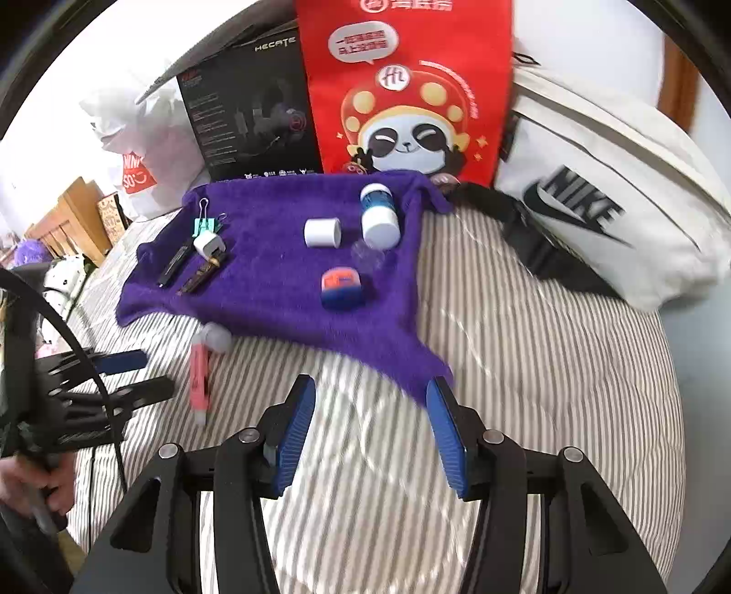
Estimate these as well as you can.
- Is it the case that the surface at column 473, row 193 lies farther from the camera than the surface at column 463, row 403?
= Yes
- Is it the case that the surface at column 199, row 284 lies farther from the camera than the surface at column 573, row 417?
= Yes
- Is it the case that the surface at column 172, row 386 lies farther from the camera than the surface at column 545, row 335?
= No
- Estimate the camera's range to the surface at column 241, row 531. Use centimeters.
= 4.2
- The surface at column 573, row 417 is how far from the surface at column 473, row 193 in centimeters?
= 26.8
